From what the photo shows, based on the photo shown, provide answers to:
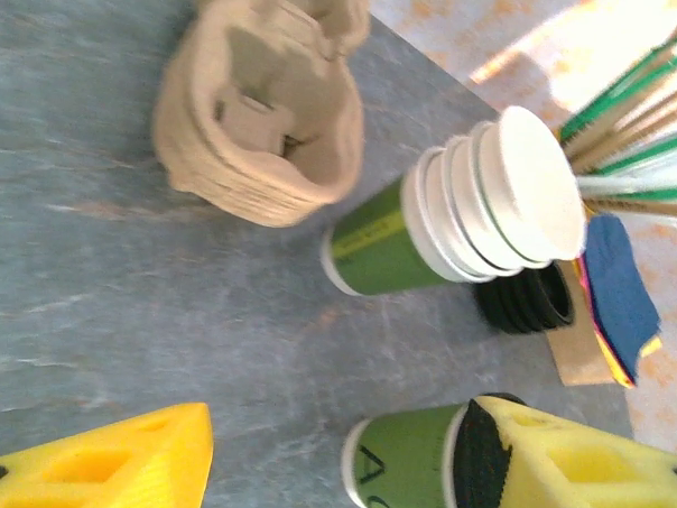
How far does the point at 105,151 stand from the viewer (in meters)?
0.253

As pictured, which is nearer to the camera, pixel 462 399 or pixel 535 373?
pixel 462 399

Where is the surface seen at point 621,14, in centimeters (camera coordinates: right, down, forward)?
(32.9, -27.9, 51.6)

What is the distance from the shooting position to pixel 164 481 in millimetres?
71

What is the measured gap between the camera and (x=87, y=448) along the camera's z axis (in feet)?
0.233

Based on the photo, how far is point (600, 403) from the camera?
58.2 cm

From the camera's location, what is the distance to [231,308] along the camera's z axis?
10.91 inches

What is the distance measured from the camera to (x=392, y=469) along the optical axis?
0.828 feet

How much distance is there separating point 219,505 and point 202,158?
7.36 inches

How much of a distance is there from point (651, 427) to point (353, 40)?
0.706 metres

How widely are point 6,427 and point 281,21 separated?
244 mm

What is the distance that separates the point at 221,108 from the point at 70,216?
10.1 centimetres

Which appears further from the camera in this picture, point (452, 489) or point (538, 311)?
point (538, 311)

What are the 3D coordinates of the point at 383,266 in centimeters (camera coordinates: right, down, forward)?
(3.0, 0.8, 29.0)

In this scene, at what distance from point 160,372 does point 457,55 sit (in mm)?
520

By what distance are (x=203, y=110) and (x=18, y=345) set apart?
14.0 cm

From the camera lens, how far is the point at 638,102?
0.411 metres

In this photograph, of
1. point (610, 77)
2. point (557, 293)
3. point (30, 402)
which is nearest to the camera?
point (30, 402)

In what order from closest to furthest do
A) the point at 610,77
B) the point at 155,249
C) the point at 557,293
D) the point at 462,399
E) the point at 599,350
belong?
1. the point at 155,249
2. the point at 462,399
3. the point at 557,293
4. the point at 599,350
5. the point at 610,77

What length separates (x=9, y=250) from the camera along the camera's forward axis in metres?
0.210

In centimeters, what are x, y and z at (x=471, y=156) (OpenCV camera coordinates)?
(6.9, -5.1, 23.1)

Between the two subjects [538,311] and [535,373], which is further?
[535,373]

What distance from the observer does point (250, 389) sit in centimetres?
27.0
